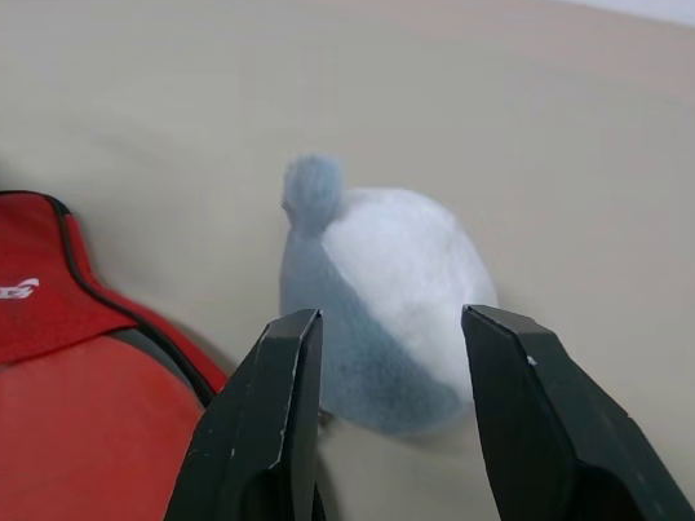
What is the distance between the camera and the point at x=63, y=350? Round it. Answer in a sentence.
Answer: The photo places the point at x=63, y=350 at a depth of 18 cm.
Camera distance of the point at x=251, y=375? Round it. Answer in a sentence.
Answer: The camera is separated from the point at x=251, y=375 by 7 cm.
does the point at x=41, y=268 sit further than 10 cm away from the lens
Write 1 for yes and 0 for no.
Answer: 1
